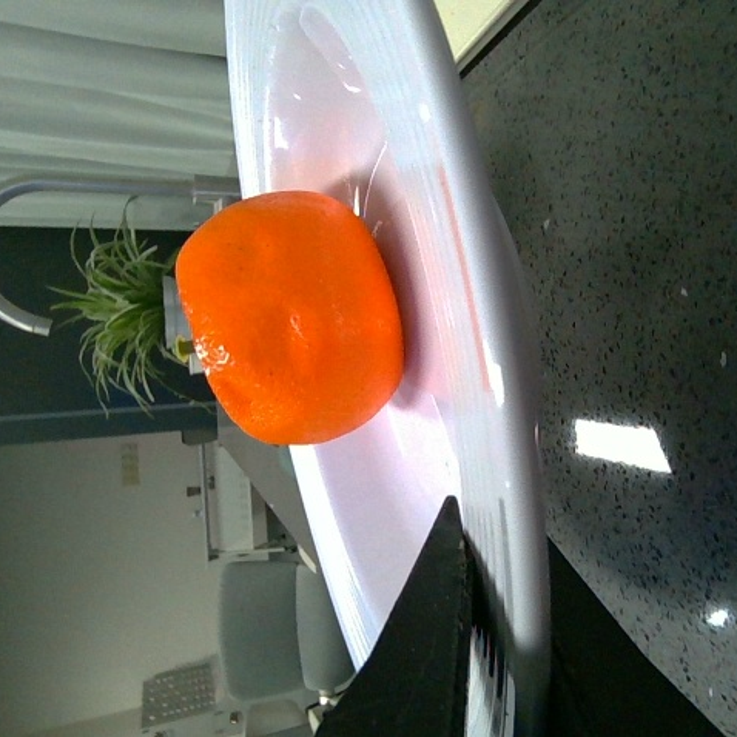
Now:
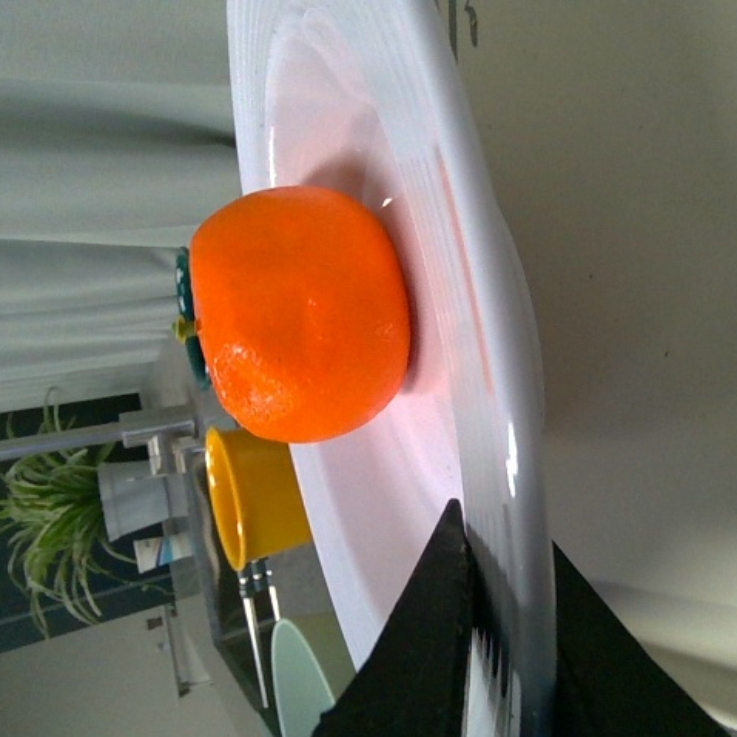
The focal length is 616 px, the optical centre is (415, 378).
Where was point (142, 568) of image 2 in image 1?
[194, 368]
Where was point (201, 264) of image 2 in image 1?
moved
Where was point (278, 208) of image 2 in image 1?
moved
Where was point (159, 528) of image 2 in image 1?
hidden
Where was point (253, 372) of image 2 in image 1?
moved
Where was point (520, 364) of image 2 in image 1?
moved
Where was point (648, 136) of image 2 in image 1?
out of view
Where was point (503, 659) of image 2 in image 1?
on the gripper
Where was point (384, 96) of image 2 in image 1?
moved
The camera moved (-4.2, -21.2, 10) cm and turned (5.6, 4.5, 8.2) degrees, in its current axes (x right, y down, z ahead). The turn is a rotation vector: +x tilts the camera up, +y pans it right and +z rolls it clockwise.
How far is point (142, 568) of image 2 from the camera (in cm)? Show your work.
Match in image 1: (194, 368)
Lens distortion: small
Corrected for the turn = (194, 368) rotated by (-5.6, -4.5, -8.2) degrees = (142, 465)
Disparity in y = 465 - 568 = -103 px
Pixels from centre = 465 - 378 = 87 px
Depth = (focal length * move down - pixels from centre * move ahead) / disparity = (616 * (-21.2) - 87 * 10) / (-103) = (-13059.2 - 870) / (-103) = -13929.2 / (-103) = 135.2 cm
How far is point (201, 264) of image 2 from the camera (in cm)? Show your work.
Match in image 1: it moved, so can't triangulate
Depth ~ 14.4 cm
